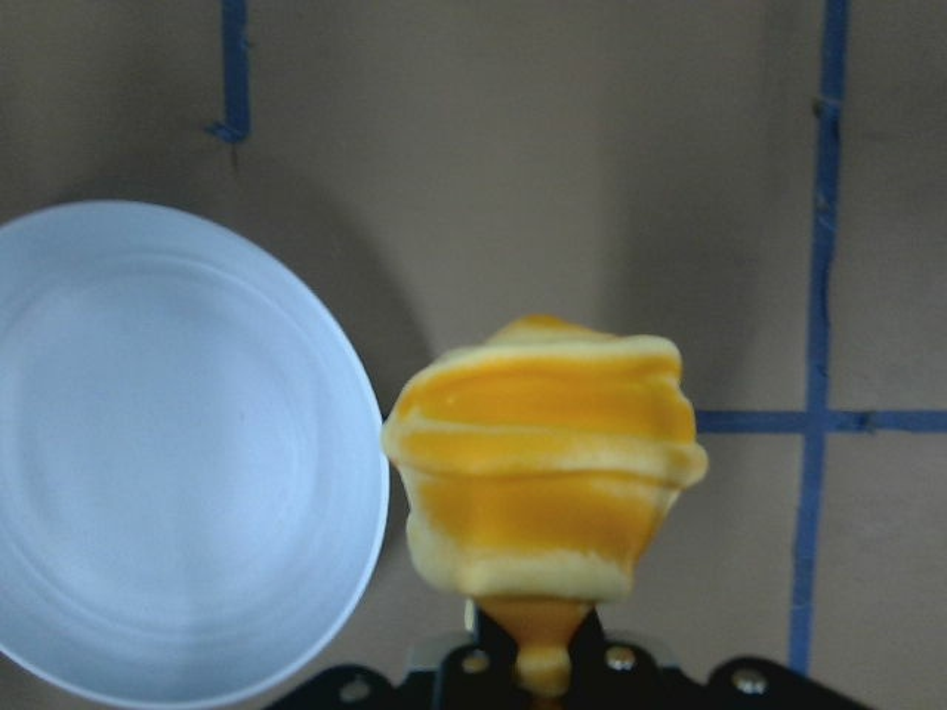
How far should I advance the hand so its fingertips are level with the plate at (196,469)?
12.4cm.
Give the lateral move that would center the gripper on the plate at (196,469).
Left 13.0cm.
